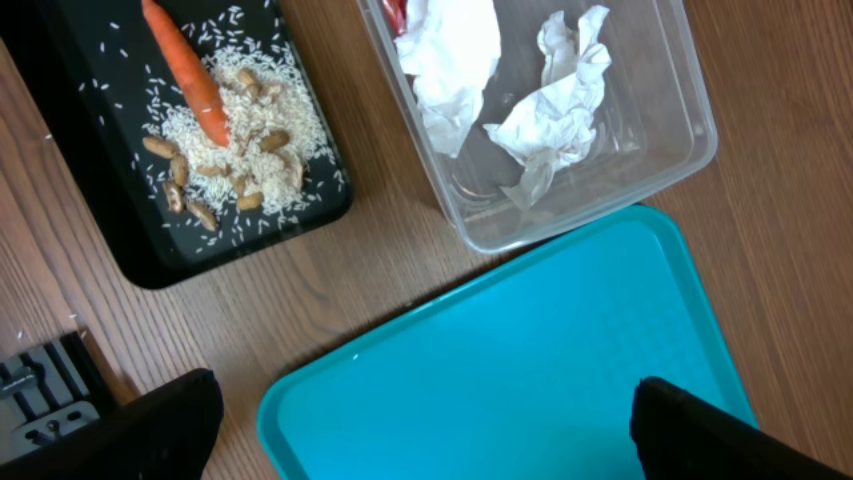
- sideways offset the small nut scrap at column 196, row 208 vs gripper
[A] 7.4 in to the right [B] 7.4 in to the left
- [B]
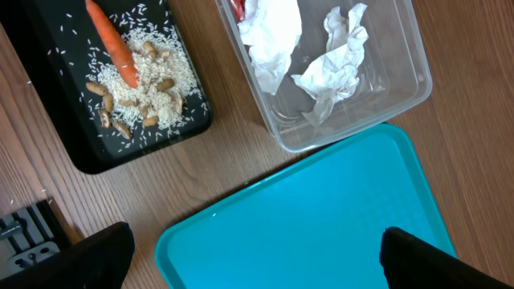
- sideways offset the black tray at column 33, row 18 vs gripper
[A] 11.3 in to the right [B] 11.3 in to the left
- [B]
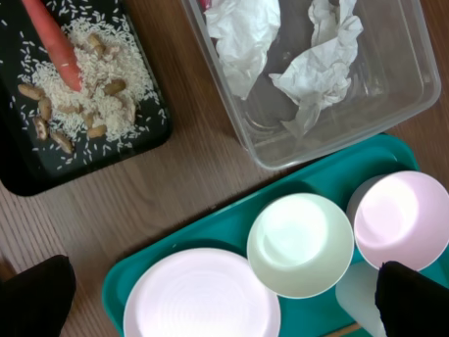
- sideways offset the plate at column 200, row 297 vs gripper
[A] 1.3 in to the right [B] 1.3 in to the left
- [B]
